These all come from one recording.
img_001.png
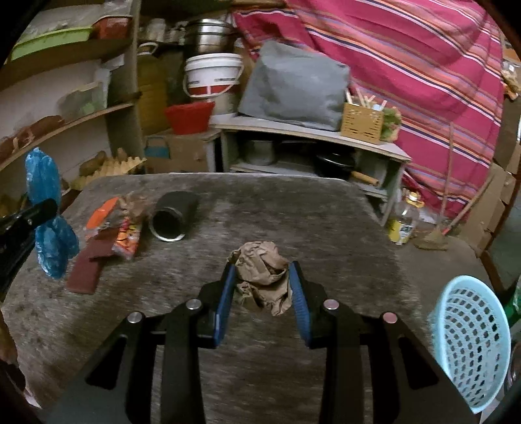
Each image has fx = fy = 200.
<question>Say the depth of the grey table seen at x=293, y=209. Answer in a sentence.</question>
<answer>Looking through the camera, the grey table seen at x=293, y=209 is about 0.356 metres away.</answer>
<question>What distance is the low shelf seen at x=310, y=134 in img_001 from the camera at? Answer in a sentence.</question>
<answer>The z-distance from the camera to the low shelf seen at x=310, y=134 in img_001 is 0.666 metres.</answer>
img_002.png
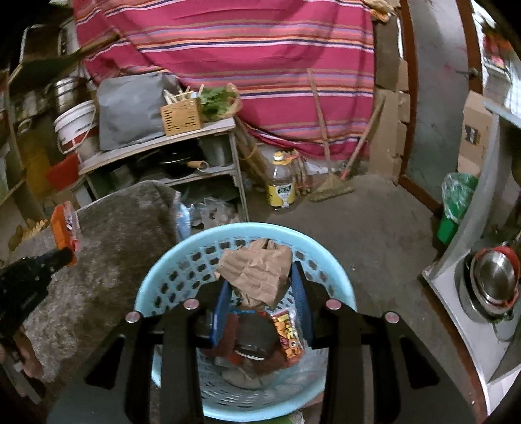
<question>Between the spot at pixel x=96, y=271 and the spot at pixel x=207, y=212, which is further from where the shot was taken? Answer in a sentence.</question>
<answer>Between the spot at pixel x=207, y=212 and the spot at pixel x=96, y=271, the one lying at greater depth is the spot at pixel x=207, y=212.</answer>
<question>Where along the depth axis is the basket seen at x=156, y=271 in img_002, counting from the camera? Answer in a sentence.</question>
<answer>Measured from the camera, the basket seen at x=156, y=271 in img_002 is 0.228 metres away.</answer>
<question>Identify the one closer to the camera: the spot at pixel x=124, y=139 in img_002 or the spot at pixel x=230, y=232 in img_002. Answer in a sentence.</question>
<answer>Between the spot at pixel x=124, y=139 in img_002 and the spot at pixel x=230, y=232 in img_002, the one closer to the camera is the spot at pixel x=230, y=232 in img_002.</answer>
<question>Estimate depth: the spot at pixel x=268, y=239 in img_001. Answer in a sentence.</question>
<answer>The spot at pixel x=268, y=239 in img_001 sits 0.292 metres from the camera.</answer>
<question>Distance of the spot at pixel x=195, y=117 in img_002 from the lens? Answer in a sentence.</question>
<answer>The camera is separated from the spot at pixel x=195, y=117 in img_002 by 0.684 metres.</answer>
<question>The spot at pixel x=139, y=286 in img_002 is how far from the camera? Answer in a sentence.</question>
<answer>From the look of it, the spot at pixel x=139, y=286 in img_002 is 0.217 metres from the camera.</answer>
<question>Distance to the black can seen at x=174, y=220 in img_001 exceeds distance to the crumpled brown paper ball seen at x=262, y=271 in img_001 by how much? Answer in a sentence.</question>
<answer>The distance from the camera to the black can seen at x=174, y=220 in img_001 exceeds that to the crumpled brown paper ball seen at x=262, y=271 in img_001 by 0.163 metres.</answer>
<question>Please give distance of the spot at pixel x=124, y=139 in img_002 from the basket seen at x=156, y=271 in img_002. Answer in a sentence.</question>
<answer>The distance from the spot at pixel x=124, y=139 in img_002 to the basket seen at x=156, y=271 in img_002 is 0.839 metres.</answer>
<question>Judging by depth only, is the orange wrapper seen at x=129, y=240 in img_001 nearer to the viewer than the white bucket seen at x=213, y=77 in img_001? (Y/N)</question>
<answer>Y</answer>
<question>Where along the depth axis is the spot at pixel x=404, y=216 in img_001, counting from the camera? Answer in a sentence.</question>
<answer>The distance from the camera to the spot at pixel x=404, y=216 in img_001 is 0.880 metres.</answer>
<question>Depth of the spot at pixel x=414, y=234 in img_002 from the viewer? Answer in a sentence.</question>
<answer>The distance between the lens and the spot at pixel x=414, y=234 in img_002 is 0.884 metres.</answer>
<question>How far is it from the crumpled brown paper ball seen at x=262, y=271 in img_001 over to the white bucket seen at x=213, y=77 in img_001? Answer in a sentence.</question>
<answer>The vector from the crumpled brown paper ball seen at x=262, y=271 in img_001 to the white bucket seen at x=213, y=77 in img_001 has a length of 0.970 metres.</answer>
